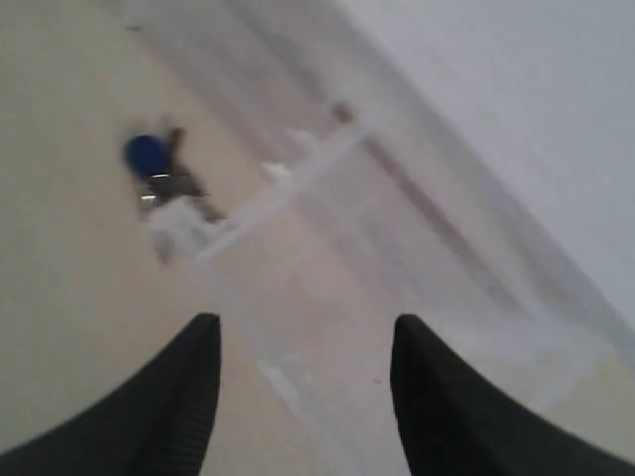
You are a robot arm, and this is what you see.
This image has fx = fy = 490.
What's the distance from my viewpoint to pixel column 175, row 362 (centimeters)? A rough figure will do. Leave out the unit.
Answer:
9
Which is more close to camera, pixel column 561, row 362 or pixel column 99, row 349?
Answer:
pixel column 99, row 349
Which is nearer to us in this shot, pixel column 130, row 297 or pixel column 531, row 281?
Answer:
pixel column 130, row 297
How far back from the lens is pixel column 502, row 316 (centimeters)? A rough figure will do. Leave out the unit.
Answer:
45
